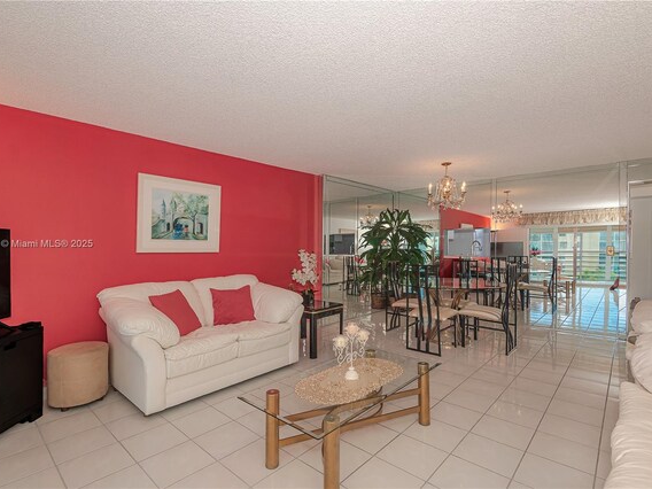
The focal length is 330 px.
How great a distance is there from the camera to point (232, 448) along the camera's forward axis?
2.13 meters

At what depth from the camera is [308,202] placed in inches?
218

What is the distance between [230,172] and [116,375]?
2.65m

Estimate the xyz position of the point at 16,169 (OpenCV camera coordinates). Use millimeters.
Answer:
(-2638, -641, 2738)

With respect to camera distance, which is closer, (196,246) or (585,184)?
(196,246)

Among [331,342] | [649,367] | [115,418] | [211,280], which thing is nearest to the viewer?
[649,367]

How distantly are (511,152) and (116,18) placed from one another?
13.8 feet

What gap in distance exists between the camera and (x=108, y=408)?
2.62 meters

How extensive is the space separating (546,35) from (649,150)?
142 inches

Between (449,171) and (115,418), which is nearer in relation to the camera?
(115,418)

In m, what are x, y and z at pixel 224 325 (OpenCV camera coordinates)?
(-1.06, 0.84, 3.42)

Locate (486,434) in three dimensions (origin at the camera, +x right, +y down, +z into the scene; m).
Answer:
(1.09, 1.30, 2.33)

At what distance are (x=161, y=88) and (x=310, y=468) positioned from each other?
281 cm

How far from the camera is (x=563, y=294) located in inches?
314

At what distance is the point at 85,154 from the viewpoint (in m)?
3.13

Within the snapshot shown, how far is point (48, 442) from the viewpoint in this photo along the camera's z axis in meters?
2.14

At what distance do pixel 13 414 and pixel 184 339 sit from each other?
1.18 m

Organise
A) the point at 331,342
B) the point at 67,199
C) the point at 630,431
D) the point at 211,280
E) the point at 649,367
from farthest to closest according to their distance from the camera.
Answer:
the point at 331,342 > the point at 211,280 > the point at 67,199 > the point at 649,367 > the point at 630,431

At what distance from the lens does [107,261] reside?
10.8 feet

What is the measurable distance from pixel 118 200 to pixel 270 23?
99.9 inches

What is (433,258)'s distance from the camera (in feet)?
21.5

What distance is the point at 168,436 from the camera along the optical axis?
2.25 metres

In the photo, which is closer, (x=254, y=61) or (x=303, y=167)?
(x=254, y=61)
